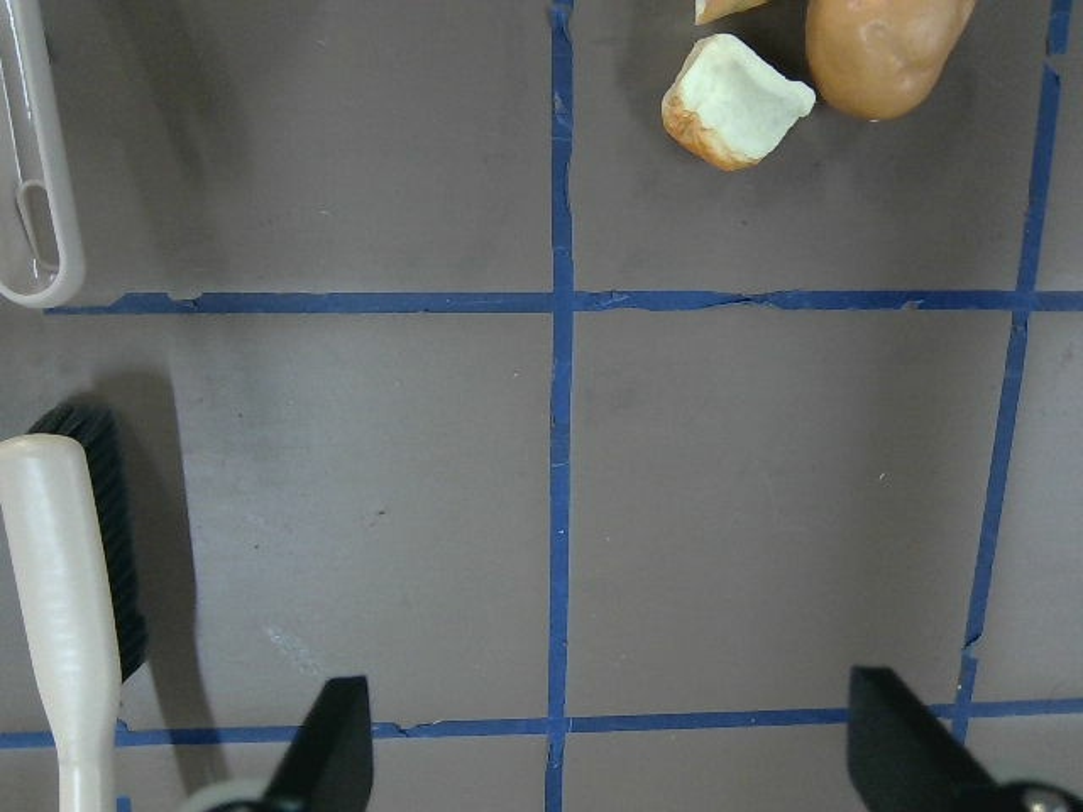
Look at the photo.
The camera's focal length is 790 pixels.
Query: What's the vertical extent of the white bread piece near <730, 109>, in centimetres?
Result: Approximately 3.4 cm.
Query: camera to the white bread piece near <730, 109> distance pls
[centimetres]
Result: Approximately 34.5 cm.
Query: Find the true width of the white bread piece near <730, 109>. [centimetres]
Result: Approximately 5.4 cm.
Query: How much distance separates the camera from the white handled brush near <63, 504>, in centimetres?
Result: Approximately 34.7 cm.
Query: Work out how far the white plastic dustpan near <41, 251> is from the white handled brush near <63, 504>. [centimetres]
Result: Approximately 12.3 cm.
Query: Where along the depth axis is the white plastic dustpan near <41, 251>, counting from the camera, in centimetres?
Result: Approximately 37.2 cm.
